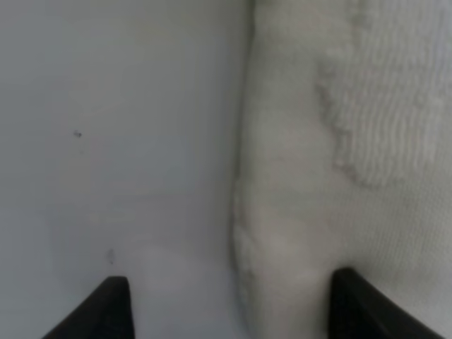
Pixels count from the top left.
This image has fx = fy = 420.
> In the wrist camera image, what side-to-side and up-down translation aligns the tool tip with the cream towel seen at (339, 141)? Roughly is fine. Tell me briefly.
Go 2 cm to the right and 4 cm up.
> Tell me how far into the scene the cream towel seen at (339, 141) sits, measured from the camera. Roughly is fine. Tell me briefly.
Around 10 cm.
